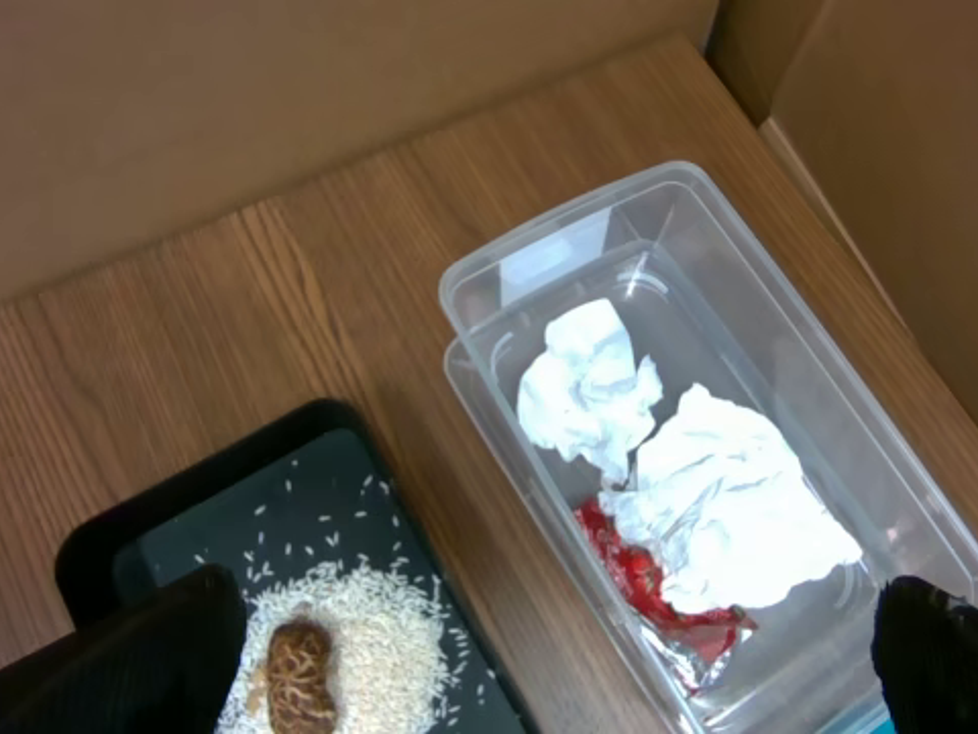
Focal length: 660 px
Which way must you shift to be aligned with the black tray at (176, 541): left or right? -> Left
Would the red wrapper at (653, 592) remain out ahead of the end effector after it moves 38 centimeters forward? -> No
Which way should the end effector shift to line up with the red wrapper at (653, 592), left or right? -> Right
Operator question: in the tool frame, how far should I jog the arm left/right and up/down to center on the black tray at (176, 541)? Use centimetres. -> 24.0 centimeters to the left and 20.2 centimeters down
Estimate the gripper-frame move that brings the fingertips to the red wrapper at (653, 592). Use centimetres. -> 5.4 centimeters to the right, 22.8 centimeters down and 23.3 centimeters forward
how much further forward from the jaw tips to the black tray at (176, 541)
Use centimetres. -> 24.6 centimeters
